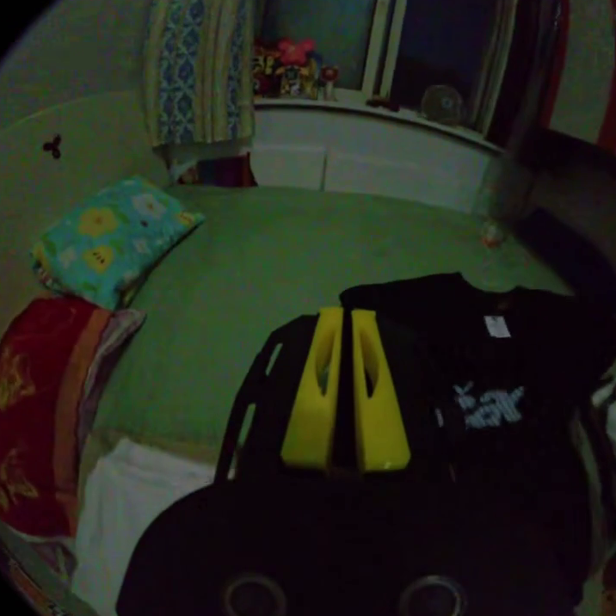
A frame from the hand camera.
Question: How far from the camera would you say the point at <176, 331> is? (in inches)
Answer: 19.4

Question: distance camera the point at <150, 324>
(in inches)
Answer: 19.9

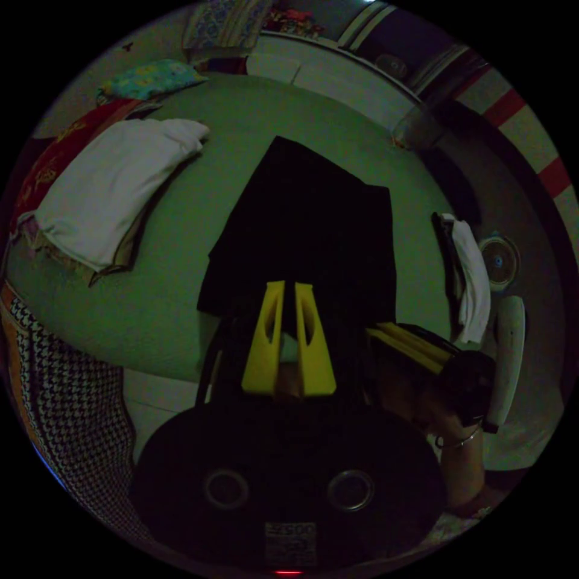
Question: How far from the camera would you say the point at <384, 233> is? (in inches)
Answer: 12.6

Question: distance camera the point at <230, 219>
(in inches)
Answer: 9.0

